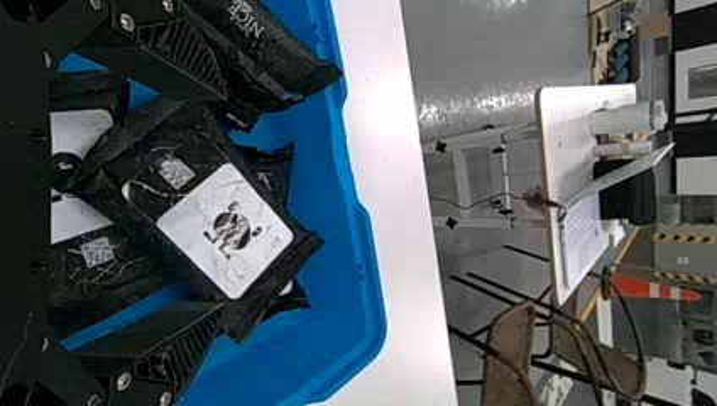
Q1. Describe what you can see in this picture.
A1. Your open gripper is over a blue container of black packets on a white surface, with a laptop on a table, chairs and an orange traffic cone in the background.

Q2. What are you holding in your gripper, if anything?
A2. The gripper's jaws are open around a black packet with a white label, but it isn't clear whether they are touching it.

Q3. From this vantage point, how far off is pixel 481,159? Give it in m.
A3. 2.09 meters

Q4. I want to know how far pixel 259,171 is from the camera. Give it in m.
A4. 0.28 meters

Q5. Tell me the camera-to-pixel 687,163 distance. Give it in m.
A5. 7.47 meters

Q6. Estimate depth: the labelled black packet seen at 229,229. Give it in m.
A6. 0.22 meters

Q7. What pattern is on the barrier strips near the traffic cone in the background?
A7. Yellow and black stripes

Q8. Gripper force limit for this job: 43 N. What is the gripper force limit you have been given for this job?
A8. The gripper force limit is 43 N.

